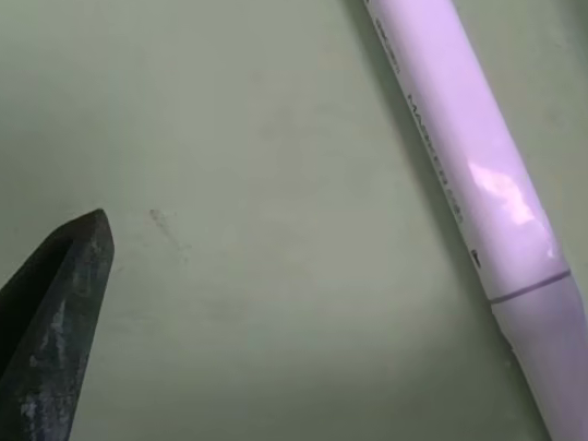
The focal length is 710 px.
The z-distance from the camera to the white marker pen @ (x=458, y=154) is 14.2 cm.
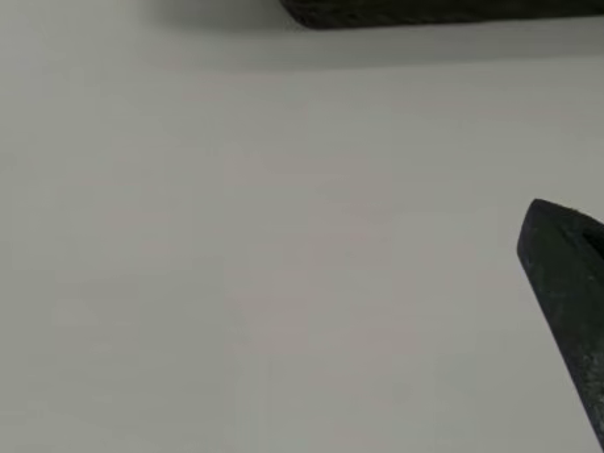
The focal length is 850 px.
The z-distance from the camera to the point at (x=525, y=187) is 36.0 cm.
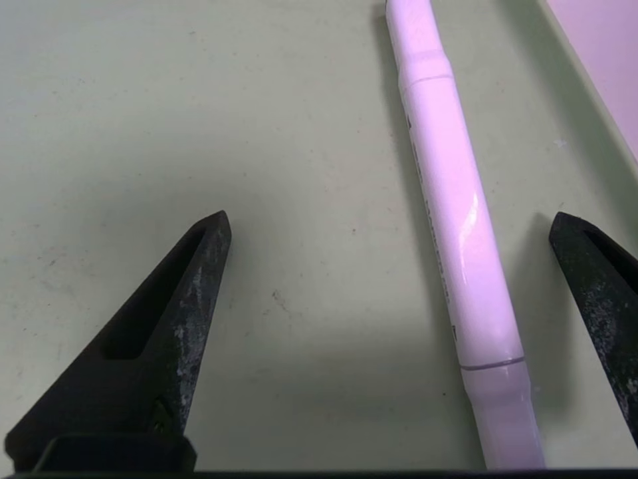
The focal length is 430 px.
The z-distance from the camera to the slim white marker pen @ (x=456, y=226) is 10.8 cm.
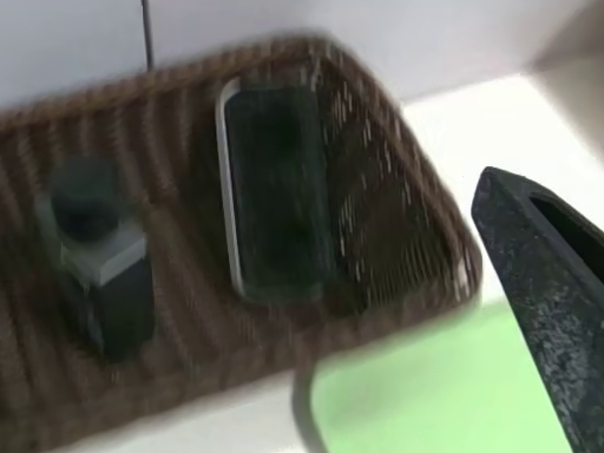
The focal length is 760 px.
The z-distance from the camera to the black-topped eraser @ (x=117, y=291) is 38.5 cm.
